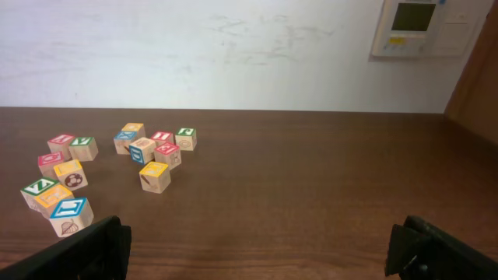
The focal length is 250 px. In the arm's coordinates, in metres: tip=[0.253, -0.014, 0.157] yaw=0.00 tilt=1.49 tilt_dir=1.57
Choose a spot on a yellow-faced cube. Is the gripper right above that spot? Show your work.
Yellow-faced cube: pixel (154, 173)
Where the gripper would land: below the picture
Offset right in the picture ≈ -0.126 m
Offset up in the picture ≈ 0.214 m
Picture right, in the arm's axes = (cos(yaw), sin(yaw)) = (cos(0.00), sin(0.00)) = (1.000, 0.000)
Picture up, in the arm's axes = (-sin(yaw), cos(yaw)) = (0.000, 1.000)
Move = offset right * picture right + offset up * picture up = -0.126 * (1.000, 0.000) + 0.214 * (0.000, 1.000) = (-0.126, 0.214) m
Goal = tip + move = (0.253, -0.014) + (-0.126, 0.214) = (0.127, 0.200) m
Distance to move = sqrt((-0.126)^2 + 0.214^2) = 0.248 m
Lined up (within 0.02 m)? 0.248 >= 0.02, so no
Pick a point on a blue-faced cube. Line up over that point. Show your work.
Blue-faced cube: pixel (71, 217)
Where the gripper would land: below the picture
Offset right in the picture ≈ -0.192 m
Offset up in the picture ≈ 0.133 m
Picture right, in the arm's axes = (cos(yaw), sin(yaw)) = (cos(0.00), sin(0.00)) = (1.000, 0.000)
Picture up, in the arm's axes = (-sin(yaw), cos(yaw)) = (0.000, 1.000)
Move = offset right * picture right + offset up * picture up = -0.192 * (1.000, 0.000) + 0.133 * (0.000, 1.000) = (-0.192, 0.133) m
Goal = tip + move = (0.253, -0.014) + (-0.192, 0.133) = (0.061, 0.119) m
Distance to move = sqrt((-0.192)^2 + 0.133^2) = 0.234 m
Lined up already (within 0.02 m)? 0.234 >= 0.02, so no
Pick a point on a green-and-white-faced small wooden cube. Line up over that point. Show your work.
Green-and-white-faced small wooden cube: pixel (185, 137)
Where the gripper would land: below the picture
Offset right in the picture ≈ -0.108 m
Offset up in the picture ≈ 0.326 m
Picture right, in the arm's axes = (cos(yaw), sin(yaw)) = (cos(0.00), sin(0.00)) = (1.000, 0.000)
Picture up, in the arm's axes = (-sin(yaw), cos(yaw)) = (0.000, 1.000)
Move = offset right * picture right + offset up * picture up = -0.108 * (1.000, 0.000) + 0.326 * (0.000, 1.000) = (-0.108, 0.326) m
Goal = tip + move = (0.253, -0.014) + (-0.108, 0.326) = (0.145, 0.312) m
Distance to move = sqrt((-0.108)^2 + 0.326^2) = 0.343 m
Lined up already (within 0.02 m)? 0.343 >= 0.02, so no
